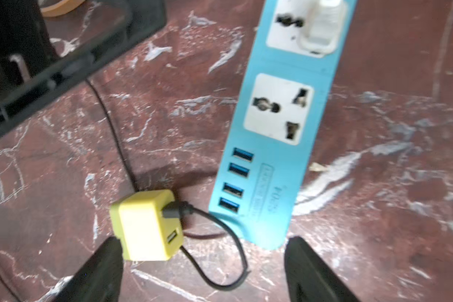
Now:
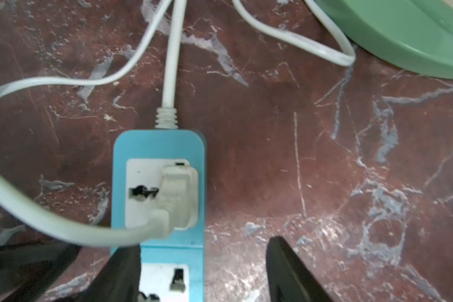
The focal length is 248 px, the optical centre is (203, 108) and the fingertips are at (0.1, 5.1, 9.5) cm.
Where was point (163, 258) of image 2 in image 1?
[292, 76]
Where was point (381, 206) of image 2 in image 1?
out of view
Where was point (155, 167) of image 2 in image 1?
out of view
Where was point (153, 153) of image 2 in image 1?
out of view
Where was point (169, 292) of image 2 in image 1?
[291, 104]
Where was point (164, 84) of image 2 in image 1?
out of view
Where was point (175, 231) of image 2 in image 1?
[309, 57]
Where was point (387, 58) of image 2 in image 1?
out of view
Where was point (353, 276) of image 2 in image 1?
out of view
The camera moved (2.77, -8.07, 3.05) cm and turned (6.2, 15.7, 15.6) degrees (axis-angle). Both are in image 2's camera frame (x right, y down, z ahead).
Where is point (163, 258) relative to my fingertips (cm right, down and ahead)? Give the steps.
Same point in image 1: (292, 76)
Lens distortion: small, but non-square pixels can throw off triangulation
Estimated depth ≈ 12.7 cm
Right of the camera ≈ -2.0 cm
Down from the camera ≈ 7.1 cm
Offset = (right, down, depth) − fingertips = (-2.0, 7.1, 12.7) − (0.1, 5.1, 9.5) = (-2.1, 2.0, 3.2) cm
Between the fingers? no
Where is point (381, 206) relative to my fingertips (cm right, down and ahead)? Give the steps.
Same point in image 1: out of view, so can't triangulate
Estimated depth ≈ 15.3 cm
Right of the camera ≈ 11.0 cm
Down from the camera ≈ 5.6 cm
Offset = (right, down, depth) − fingertips = (11.0, 5.6, 15.3) − (0.1, 5.1, 9.5) = (10.9, 0.5, 5.8) cm
Between the fingers? no
